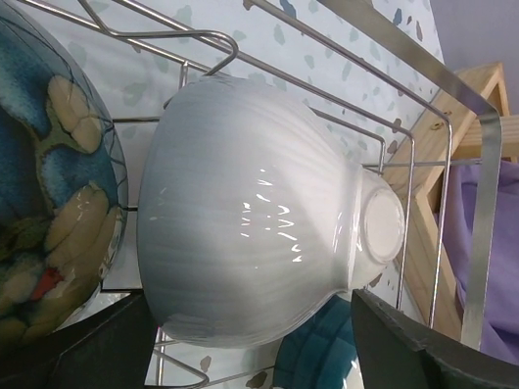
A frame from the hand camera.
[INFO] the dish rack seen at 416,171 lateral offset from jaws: Right 0.138m.
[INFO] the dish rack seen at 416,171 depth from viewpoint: 0.345m.
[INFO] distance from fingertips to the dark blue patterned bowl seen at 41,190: 0.087m.
